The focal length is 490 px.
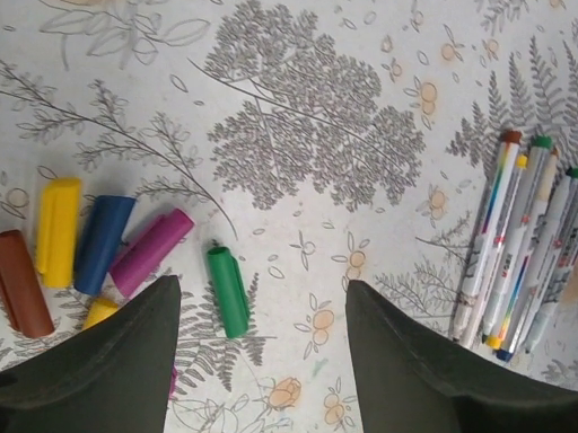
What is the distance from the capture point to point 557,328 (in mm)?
359

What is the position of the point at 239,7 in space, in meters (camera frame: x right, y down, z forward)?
(-0.021, -0.087, 0.204)

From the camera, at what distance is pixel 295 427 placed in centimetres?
26.1

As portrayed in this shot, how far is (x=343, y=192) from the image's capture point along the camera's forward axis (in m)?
0.246

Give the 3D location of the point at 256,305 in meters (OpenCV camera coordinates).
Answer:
(-0.016, 0.043, 0.235)

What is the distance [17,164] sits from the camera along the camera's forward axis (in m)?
0.175

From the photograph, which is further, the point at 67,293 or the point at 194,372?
the point at 194,372

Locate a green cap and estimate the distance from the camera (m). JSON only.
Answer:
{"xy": [227, 290], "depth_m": 0.215}

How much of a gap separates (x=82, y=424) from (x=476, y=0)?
0.276 m

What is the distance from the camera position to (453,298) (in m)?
0.300

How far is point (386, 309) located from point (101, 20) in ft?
0.486

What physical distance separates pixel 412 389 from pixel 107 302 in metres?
0.149

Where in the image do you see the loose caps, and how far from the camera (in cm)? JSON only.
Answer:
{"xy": [101, 242], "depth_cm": 18.5}

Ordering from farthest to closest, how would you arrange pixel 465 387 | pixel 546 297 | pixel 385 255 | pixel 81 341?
pixel 546 297 > pixel 385 255 > pixel 81 341 > pixel 465 387

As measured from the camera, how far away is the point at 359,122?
24.3cm

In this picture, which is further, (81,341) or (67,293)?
(67,293)

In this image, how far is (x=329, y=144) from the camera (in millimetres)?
237

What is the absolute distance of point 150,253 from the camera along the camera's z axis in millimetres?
195

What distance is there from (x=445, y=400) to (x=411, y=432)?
20 mm
